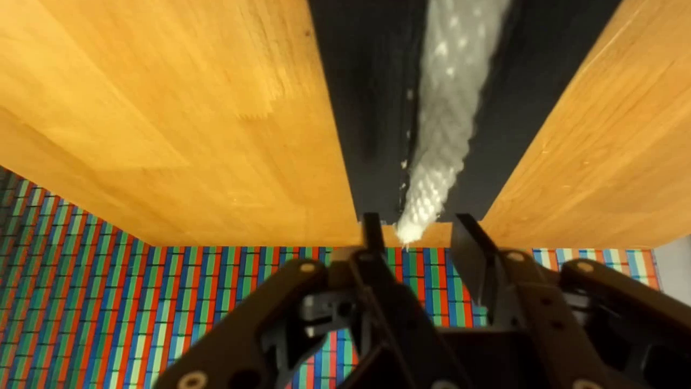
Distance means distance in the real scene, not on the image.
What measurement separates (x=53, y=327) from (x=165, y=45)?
85.6 cm

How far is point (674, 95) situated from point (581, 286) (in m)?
0.157

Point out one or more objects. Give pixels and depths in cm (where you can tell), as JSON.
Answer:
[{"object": "black bar", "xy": [367, 108], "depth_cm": 12.4}, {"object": "rope", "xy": [451, 102]}]

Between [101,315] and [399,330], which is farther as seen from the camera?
[101,315]

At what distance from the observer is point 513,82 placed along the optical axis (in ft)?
0.359

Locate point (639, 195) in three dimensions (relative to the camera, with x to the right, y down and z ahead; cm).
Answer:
(23.7, -0.1, 32.2)

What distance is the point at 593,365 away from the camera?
7.3 cm

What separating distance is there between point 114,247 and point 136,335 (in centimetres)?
19.3

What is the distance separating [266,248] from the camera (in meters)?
0.794

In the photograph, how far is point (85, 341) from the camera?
0.773 meters

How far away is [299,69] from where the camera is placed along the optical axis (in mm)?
194

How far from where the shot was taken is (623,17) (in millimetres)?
161

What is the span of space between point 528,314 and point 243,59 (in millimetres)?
162

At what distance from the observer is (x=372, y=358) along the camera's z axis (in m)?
0.087

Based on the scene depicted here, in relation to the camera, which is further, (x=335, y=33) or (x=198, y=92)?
(x=198, y=92)

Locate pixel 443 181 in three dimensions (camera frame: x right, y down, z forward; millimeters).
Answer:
(36, -6, 150)

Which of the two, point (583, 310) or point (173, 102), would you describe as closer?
point (583, 310)

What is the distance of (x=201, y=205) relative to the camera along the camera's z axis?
0.365m
